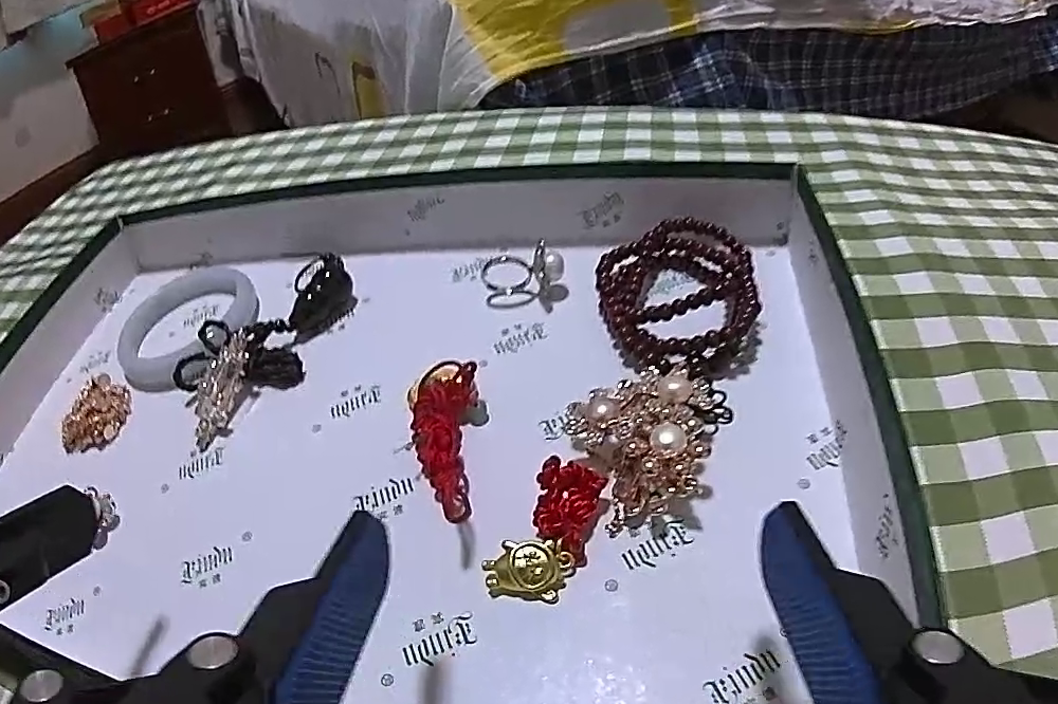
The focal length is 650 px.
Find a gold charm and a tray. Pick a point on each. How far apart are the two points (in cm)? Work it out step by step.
Gold charm: pixel (534, 570), depth ≈ 15.3 cm
Tray: pixel (658, 680), depth ≈ 13.4 cm
Difference across the image ≈ 3.6 cm
Depth difference = 15.3 - 13.4 = 1.9 cm
Straight-line distance = √(difference across the image² + depth difference²) = √(3.6² + 1.9²) = 4.1 cm
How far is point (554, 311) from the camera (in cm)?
23.1
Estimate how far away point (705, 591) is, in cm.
14.9
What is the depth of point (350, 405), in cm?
20.6
